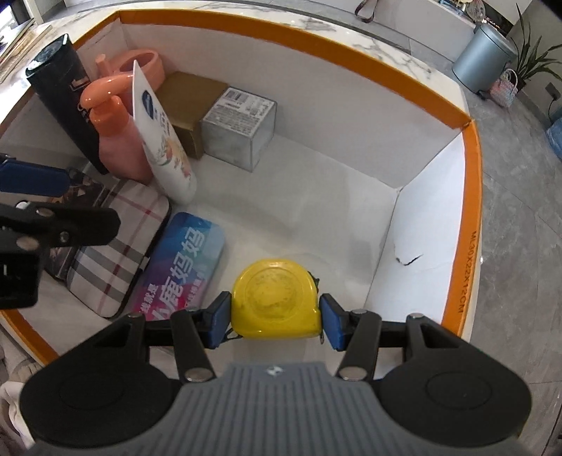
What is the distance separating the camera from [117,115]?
137mm

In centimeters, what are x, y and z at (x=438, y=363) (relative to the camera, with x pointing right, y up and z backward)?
(4.3, -3.4, -5.4)

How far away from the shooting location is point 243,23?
0.427ft

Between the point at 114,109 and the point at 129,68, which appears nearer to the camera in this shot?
the point at 114,109

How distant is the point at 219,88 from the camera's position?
0.187 meters

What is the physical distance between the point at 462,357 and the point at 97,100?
8.25 inches

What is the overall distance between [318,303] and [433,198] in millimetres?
104

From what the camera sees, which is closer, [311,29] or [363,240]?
[363,240]

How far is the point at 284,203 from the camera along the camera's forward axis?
0.214m

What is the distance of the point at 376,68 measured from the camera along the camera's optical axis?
5.04 inches

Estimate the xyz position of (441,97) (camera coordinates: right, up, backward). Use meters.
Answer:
(0.102, 0.086, -0.123)

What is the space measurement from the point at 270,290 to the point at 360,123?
13.6 cm

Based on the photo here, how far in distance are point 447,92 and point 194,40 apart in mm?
370

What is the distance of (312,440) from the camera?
35 mm

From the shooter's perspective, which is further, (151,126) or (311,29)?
(311,29)

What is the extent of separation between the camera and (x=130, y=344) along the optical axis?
0.062m

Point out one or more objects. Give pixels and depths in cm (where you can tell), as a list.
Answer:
- yellow tape measure (276, 300): 13.4 cm
- orange-rimmed white box (471, 147): 12.1 cm
- brown box (190, 105): 18.1 cm
- clear labelled box (239, 126)

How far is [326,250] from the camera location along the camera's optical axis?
20.6cm
